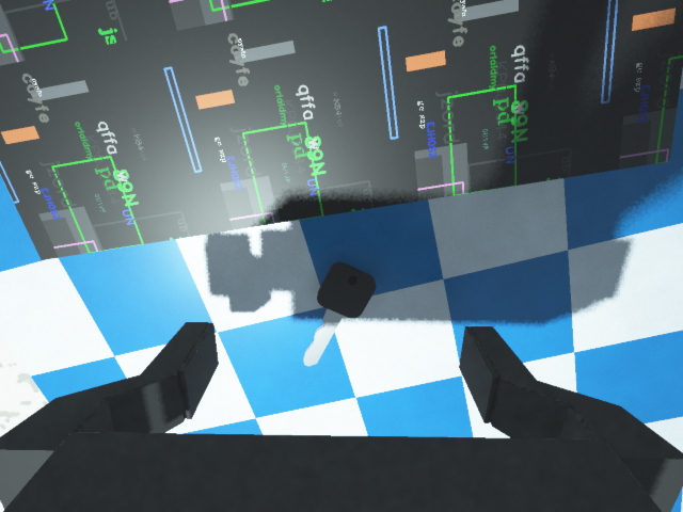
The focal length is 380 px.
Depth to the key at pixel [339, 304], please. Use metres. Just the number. 0.156
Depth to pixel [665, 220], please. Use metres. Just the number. 0.146
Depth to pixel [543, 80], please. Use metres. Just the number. 0.103
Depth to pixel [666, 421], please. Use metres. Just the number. 0.181
